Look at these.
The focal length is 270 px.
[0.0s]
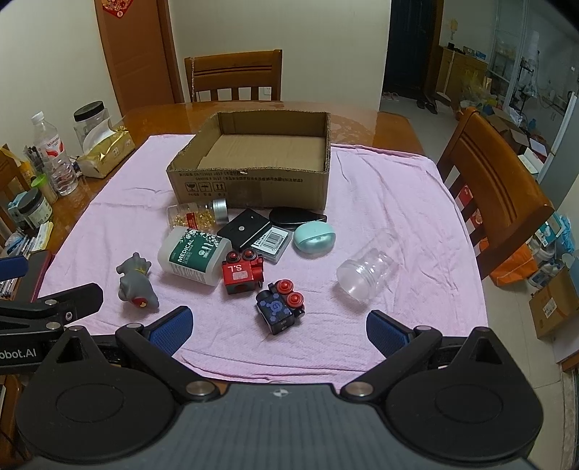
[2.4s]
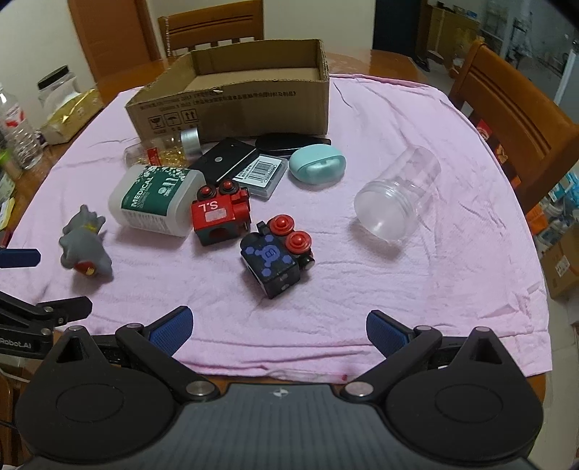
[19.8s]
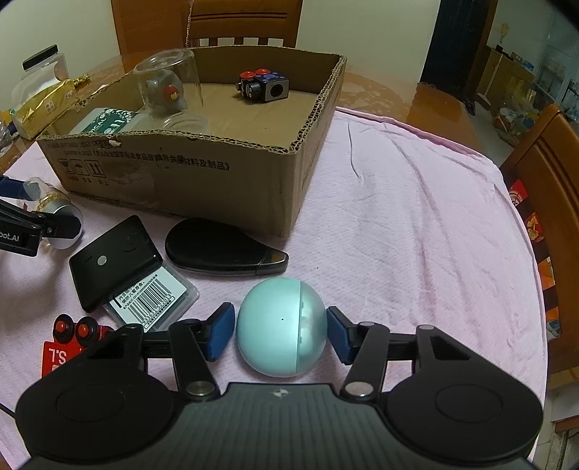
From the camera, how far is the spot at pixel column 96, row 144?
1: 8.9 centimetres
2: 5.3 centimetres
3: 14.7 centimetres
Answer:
3: 14.7 centimetres
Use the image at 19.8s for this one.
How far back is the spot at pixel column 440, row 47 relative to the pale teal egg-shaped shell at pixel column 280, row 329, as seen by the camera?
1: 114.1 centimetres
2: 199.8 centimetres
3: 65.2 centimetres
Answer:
2: 199.8 centimetres
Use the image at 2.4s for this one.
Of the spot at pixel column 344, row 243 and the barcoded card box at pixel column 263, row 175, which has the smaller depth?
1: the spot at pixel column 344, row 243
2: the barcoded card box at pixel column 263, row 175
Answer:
1: the spot at pixel column 344, row 243
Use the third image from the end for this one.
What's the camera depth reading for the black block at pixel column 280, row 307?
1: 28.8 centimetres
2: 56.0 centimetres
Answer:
1: 28.8 centimetres
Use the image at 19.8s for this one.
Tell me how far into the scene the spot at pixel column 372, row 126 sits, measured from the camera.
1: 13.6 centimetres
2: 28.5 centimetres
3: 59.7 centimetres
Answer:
2: 28.5 centimetres
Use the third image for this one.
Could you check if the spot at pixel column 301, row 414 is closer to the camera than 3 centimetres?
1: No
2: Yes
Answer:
1: No
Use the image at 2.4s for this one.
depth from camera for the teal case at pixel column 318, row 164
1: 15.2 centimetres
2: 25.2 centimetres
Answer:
2: 25.2 centimetres
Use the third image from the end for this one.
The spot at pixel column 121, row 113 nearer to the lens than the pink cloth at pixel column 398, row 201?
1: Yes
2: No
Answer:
2: No
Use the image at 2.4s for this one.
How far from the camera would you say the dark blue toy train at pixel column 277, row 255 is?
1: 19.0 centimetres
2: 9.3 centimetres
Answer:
1: 19.0 centimetres
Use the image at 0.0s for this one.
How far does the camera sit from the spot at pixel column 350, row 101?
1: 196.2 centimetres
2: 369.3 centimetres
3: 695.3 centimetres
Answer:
1: 196.2 centimetres
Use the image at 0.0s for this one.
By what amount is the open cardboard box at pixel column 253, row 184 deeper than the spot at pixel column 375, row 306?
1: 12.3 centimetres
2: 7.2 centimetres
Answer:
2: 7.2 centimetres
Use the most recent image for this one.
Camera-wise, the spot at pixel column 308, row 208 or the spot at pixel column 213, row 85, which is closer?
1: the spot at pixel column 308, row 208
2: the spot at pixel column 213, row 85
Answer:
1: the spot at pixel column 308, row 208
